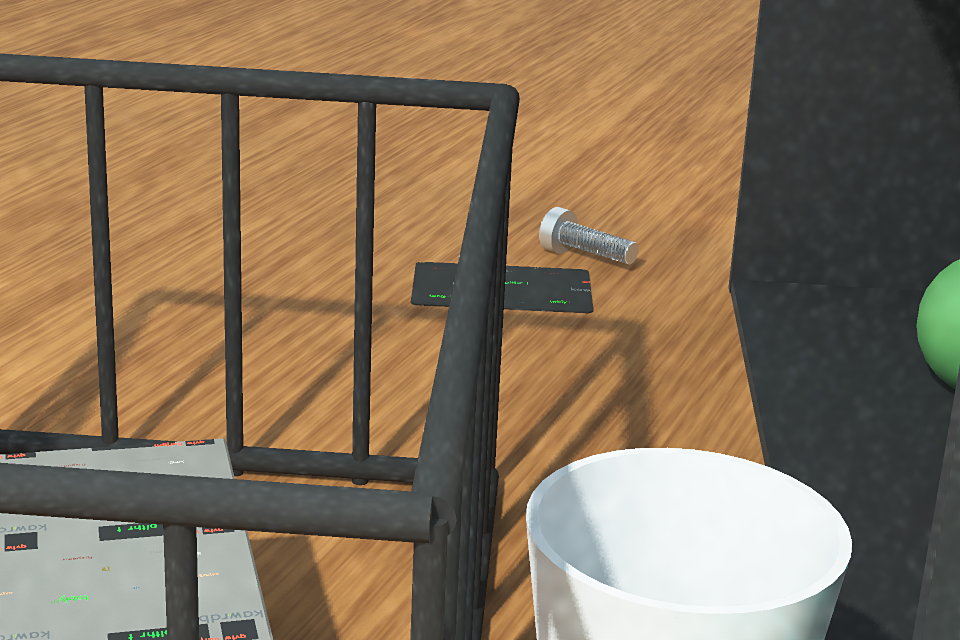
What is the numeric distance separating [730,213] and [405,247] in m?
0.190

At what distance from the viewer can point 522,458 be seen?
66.0cm

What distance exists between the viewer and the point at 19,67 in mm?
577

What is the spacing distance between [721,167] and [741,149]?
4.1cm

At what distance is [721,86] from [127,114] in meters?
0.406

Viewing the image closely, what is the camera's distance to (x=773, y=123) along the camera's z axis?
79.1 centimetres

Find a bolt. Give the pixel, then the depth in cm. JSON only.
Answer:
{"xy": [570, 234], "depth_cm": 85.3}

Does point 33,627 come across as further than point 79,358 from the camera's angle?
No

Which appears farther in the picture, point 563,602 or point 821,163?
point 821,163

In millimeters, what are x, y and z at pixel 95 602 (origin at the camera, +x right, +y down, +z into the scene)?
(-99, 73, 436)

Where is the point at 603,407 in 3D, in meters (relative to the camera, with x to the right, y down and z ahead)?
(0.051, 0.036, 0.704)

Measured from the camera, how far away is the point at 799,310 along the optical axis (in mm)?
791

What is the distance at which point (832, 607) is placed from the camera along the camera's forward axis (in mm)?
422

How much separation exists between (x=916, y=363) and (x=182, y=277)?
34.3 cm

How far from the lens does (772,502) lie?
1.516ft

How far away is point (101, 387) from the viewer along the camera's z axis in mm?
626

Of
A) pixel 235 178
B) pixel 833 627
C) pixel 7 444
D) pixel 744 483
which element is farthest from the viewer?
pixel 7 444

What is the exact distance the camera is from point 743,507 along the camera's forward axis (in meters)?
0.468
